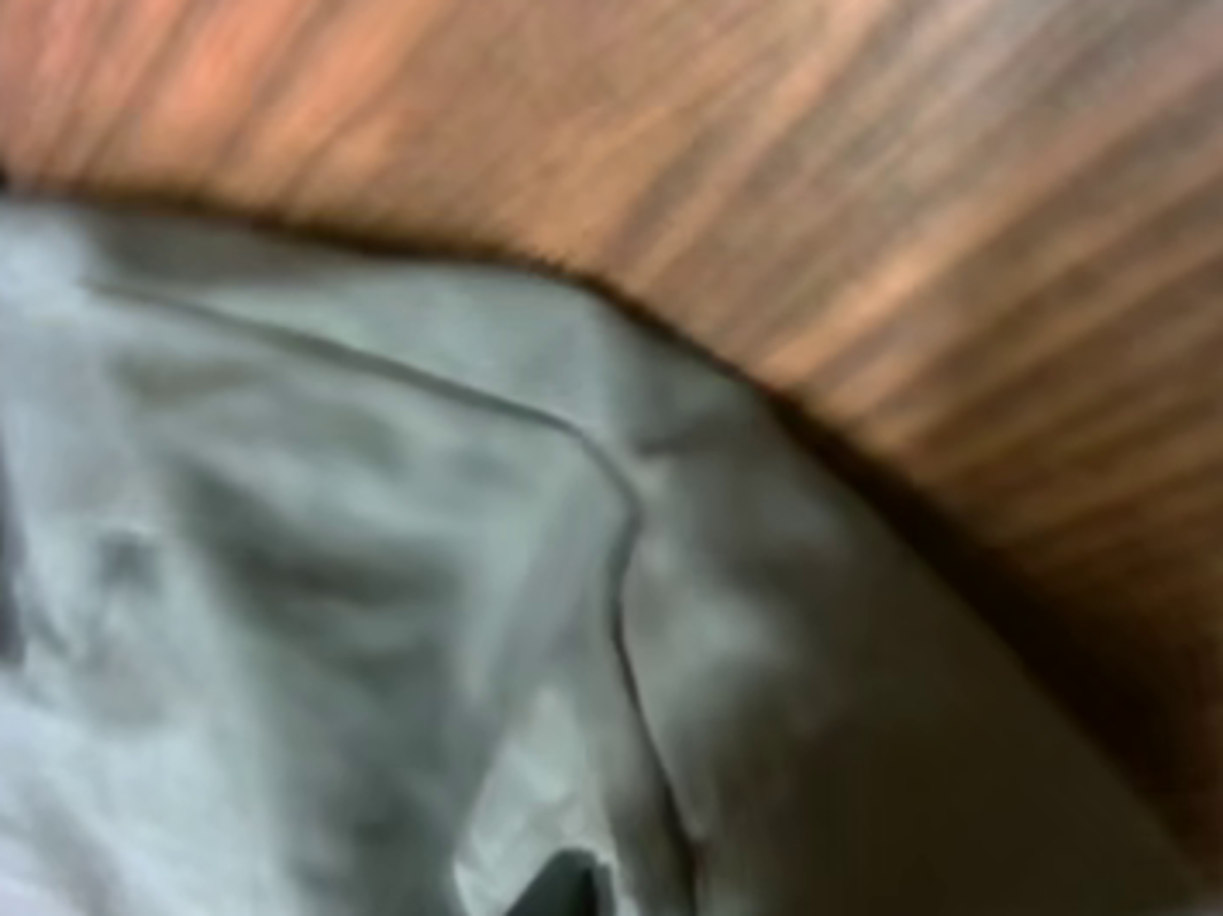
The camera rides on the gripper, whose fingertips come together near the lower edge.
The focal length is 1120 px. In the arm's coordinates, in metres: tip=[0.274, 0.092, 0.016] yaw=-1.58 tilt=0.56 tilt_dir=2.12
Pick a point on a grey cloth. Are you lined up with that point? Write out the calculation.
Grey cloth: at (459, 604)
Going straight down, the gripper lands at: (700, 876)
Gap right in the image ≈ -0.038 m
Gap up in the image ≈ 0.001 m
Image right, in the arm's axes = (cos(yaw), sin(yaw)) = (cos(-1.58), sin(-1.58)) = (-0.009, -1.000)
Image up, in the arm's axes = (-sin(yaw), cos(yaw)) = (1.000, -0.009)
Move = gap right × image right + gap up × image up = -0.038 × (-0.009, -1.000) + 0.001 × (1.000, -0.009) = (0.001, 0.038) m
New position = tip + move = (0.274, 0.092) + (0.001, 0.038) = (0.275, 0.130) m
Distance to move = √(0.001² + 0.038²) = 0.038 m
Lined up (within 0.02 m)? 0.038 ≥ 0.02, so no
